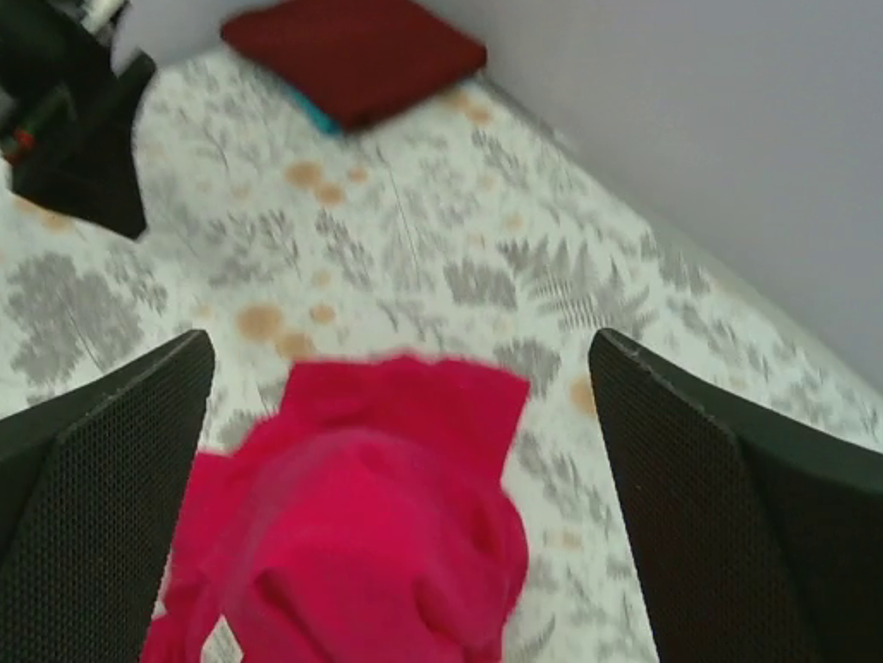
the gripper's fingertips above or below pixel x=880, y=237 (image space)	Below.
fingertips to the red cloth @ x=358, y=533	25.0 centimeters.
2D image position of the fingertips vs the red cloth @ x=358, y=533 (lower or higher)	Higher.
